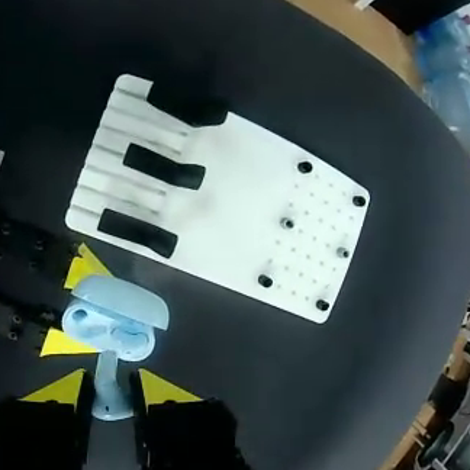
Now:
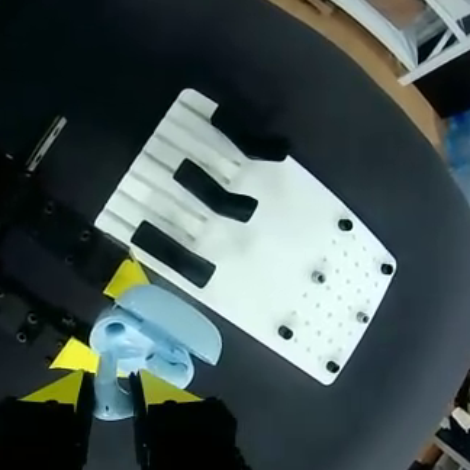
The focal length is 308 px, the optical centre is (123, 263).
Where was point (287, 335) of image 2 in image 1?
[268, 283]
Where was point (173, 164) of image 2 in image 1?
[122, 150]
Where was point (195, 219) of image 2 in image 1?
[154, 195]
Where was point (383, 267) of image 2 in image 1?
[355, 200]
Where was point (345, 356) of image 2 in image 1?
[334, 292]
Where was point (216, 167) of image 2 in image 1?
[164, 142]
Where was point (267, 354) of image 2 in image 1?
[252, 304]
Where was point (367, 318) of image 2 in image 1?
[348, 252]
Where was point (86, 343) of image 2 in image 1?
[61, 329]
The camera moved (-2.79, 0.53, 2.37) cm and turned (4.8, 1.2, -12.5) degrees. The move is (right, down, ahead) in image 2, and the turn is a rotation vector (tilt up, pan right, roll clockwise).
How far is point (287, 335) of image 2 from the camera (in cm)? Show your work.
Match in image 1: (268, 283)
Lens distortion: too large to triangulate
Depth by eye ≈ 24.7 cm
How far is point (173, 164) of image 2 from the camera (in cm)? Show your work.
Match in image 1: (122, 150)
Lens distortion: too large to triangulate
Depth by eye ≈ 24.8 cm
